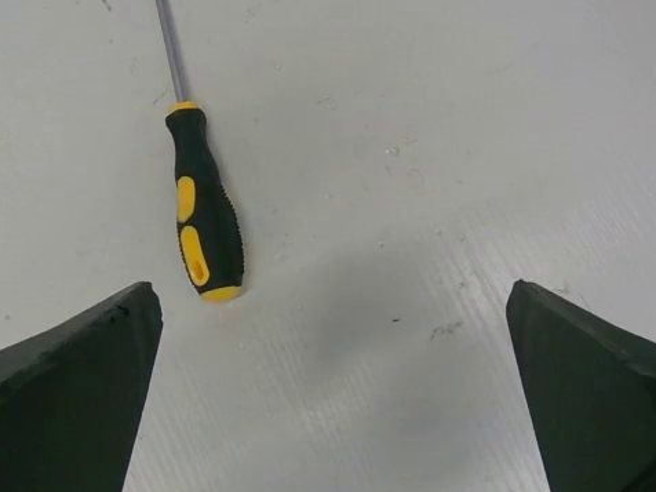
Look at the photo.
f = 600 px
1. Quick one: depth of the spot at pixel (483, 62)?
12.0in
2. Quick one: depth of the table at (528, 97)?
11.7in
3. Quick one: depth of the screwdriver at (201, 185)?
11.6in
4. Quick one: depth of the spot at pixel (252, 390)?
11.8in
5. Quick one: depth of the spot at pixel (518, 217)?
11.5in
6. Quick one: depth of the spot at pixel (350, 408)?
11.5in
